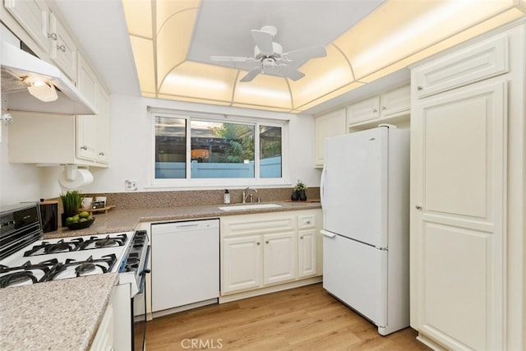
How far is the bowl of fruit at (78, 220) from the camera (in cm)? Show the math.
Endpoints: (66, 227), (92, 215)
Actual size ~ 20.2 cm
Size in the image = sqrt((92 - 66)**2 + (227 - 215)**2) = 29 px
Focal length ~ 240 px
Distance = focal length * actual size / size in the image = 240 * 20.2 / 29 = 167.2 cm
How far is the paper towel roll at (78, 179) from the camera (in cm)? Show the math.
Endpoints: (59, 183), (92, 174)
Actual size ~ 25.3 cm
Size in the image = sqrt((92 - 59)**2 + (183 - 174)**2) = 34 px
Distance = focal length * actual size / size in the image = 240 * 25.3 / 34 = 178.6 cm
